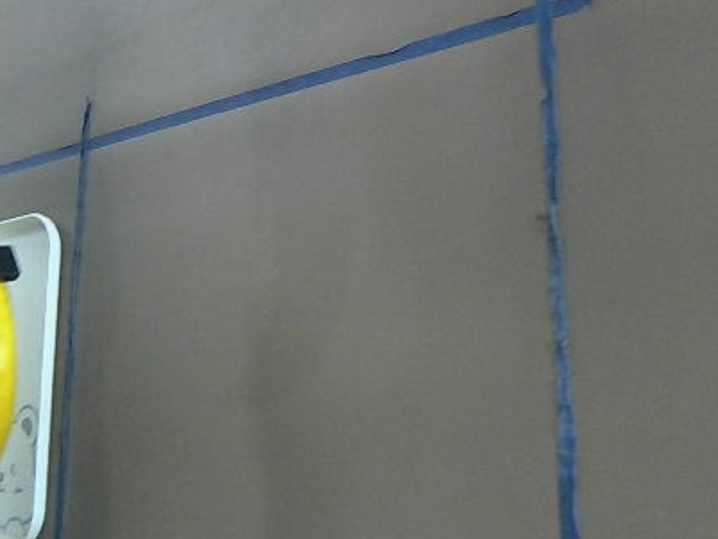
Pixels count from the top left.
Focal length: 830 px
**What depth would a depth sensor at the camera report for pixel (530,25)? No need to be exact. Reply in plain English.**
Along the camera's viewing axis, pixel (530,25) is 427mm out.

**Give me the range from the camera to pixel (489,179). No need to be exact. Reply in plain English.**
The camera sees pixel (489,179) at a depth of 429mm.

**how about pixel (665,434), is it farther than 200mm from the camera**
Yes

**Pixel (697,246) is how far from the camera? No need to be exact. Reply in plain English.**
The distance between the camera and pixel (697,246) comes out to 373mm.

